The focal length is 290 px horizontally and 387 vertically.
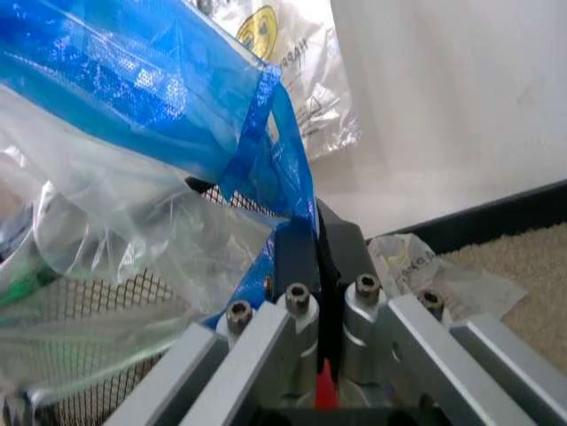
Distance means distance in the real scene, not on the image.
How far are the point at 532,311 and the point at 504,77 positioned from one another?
0.789ft

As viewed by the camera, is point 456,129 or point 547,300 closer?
point 547,300

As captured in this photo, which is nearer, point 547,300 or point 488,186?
point 547,300

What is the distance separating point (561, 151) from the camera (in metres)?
0.40

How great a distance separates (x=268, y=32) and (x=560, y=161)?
0.45m

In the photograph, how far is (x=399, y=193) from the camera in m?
0.49

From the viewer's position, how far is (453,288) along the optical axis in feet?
1.35

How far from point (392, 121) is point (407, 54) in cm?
7.6

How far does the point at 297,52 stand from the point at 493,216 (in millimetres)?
363

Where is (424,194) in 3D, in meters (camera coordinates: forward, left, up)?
(0.482, -0.242, 0.029)

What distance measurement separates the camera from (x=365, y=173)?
50.4 cm

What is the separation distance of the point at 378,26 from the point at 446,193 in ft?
0.75

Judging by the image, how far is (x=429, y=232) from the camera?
0.49 m

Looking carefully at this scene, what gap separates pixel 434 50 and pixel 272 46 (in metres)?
0.24

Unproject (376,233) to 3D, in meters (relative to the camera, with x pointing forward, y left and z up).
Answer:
(0.527, -0.176, -0.022)

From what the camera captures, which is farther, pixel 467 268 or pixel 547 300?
pixel 467 268

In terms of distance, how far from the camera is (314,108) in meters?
0.39

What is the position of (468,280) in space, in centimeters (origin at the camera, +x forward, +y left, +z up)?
(41.3, -27.1, -6.8)

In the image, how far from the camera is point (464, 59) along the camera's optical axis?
412 millimetres

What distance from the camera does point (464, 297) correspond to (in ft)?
1.27

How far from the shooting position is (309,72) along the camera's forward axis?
1.257 feet
